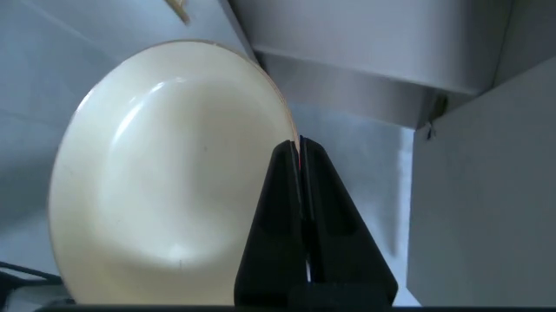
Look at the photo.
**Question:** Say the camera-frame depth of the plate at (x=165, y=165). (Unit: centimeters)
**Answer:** 17.9 cm

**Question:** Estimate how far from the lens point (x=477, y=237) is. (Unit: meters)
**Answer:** 0.451 m

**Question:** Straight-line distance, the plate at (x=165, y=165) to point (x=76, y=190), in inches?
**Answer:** 2.1 in

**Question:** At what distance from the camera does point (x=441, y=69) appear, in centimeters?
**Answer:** 43.6 cm

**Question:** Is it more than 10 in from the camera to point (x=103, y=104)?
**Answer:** No

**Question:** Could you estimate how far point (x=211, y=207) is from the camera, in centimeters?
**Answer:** 16.9 cm

